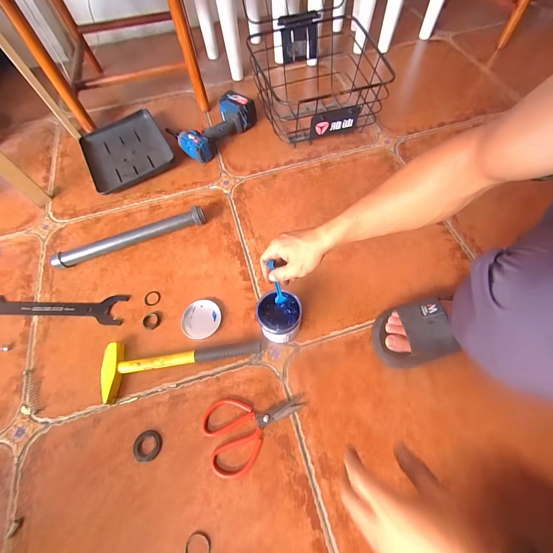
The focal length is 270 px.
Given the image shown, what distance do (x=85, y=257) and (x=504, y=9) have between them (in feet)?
5.12

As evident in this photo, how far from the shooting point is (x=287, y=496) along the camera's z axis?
1.467ft

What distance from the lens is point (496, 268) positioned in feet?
0.75

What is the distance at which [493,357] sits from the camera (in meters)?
0.22

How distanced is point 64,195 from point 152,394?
61.6cm

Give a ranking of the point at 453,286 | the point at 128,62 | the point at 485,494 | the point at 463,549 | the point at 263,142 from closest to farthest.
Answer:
the point at 463,549 → the point at 485,494 → the point at 453,286 → the point at 263,142 → the point at 128,62

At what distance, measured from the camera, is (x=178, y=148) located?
781 millimetres

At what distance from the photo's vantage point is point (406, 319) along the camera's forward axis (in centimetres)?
51.8

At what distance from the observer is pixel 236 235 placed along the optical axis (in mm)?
680

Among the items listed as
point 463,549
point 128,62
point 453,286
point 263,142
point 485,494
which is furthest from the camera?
point 128,62

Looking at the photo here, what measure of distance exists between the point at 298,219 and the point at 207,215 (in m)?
0.24

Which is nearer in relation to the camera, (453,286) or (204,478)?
(204,478)

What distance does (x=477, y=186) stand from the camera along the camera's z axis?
0.32 metres

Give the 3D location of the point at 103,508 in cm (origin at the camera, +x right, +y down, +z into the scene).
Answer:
(-28.4, 38.2, 44.5)

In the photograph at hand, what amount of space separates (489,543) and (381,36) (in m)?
1.35

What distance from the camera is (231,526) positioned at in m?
0.43

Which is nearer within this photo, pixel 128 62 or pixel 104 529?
pixel 104 529

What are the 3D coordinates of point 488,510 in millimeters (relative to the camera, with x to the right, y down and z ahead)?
(332, 366, 423)

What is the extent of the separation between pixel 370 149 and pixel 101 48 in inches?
46.45

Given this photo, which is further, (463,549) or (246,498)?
(246,498)

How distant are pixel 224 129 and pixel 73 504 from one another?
2.949ft

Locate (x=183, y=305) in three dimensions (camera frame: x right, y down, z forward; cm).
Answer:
(-20.7, 6.5, 60.0)

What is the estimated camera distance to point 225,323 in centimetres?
58.2
